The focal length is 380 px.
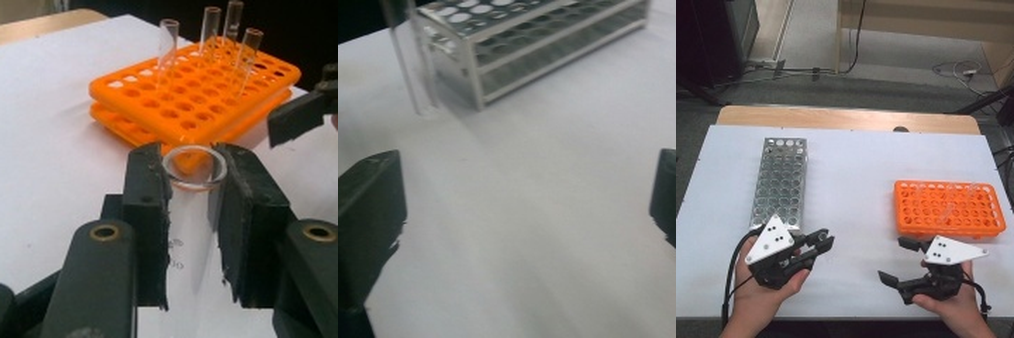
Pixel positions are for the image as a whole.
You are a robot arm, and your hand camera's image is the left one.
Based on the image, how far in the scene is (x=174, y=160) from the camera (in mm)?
96

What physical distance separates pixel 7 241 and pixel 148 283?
0.20 m

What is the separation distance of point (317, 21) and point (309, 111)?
90.9 centimetres

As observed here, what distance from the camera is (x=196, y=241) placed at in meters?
0.10

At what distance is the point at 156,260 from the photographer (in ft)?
0.27

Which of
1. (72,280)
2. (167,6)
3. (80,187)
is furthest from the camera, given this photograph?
(167,6)

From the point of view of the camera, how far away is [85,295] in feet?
0.18

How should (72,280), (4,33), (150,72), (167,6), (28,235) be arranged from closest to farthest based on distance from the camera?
(72,280)
(28,235)
(150,72)
(4,33)
(167,6)

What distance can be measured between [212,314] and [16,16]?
1861mm

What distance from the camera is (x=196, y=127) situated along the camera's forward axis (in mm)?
323

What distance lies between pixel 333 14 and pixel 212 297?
3.170 ft

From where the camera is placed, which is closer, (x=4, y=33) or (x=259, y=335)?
(x=259, y=335)

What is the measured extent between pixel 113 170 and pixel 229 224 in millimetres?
249

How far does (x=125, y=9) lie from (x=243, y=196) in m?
1.52

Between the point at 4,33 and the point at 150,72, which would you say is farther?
the point at 4,33

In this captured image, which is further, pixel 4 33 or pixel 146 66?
pixel 4 33

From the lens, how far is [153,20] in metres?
1.41

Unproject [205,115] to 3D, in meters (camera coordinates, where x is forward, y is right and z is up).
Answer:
(0.339, 0.032, 0.048)

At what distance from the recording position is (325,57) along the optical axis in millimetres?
1038

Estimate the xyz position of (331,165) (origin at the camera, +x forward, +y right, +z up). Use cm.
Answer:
(40.0, 16.9, 0.4)

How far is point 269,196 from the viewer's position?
0.265 feet

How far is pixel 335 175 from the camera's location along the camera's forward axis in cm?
38.7

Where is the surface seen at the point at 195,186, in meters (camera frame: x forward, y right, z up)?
(0.088, 0.006, -0.004)
